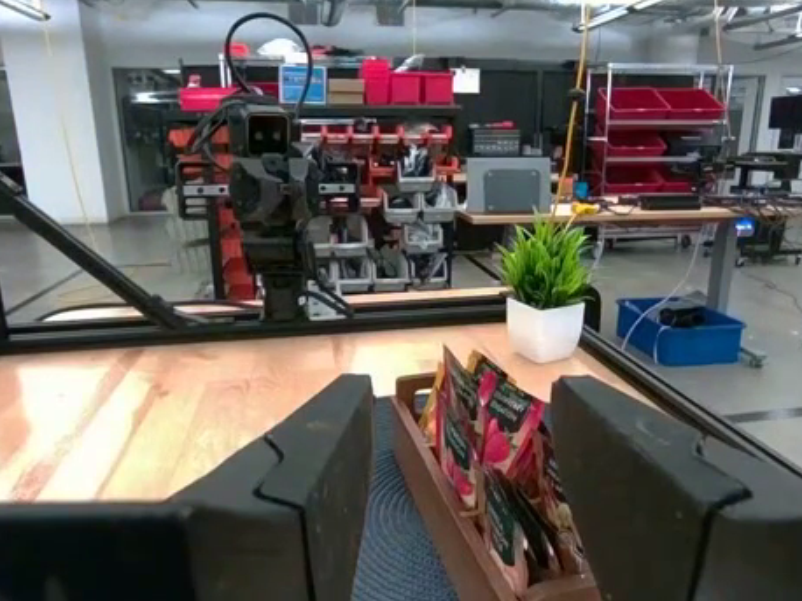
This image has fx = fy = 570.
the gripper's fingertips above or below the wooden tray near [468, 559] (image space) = above
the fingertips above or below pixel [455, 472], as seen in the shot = above
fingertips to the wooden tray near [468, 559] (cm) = 22.5
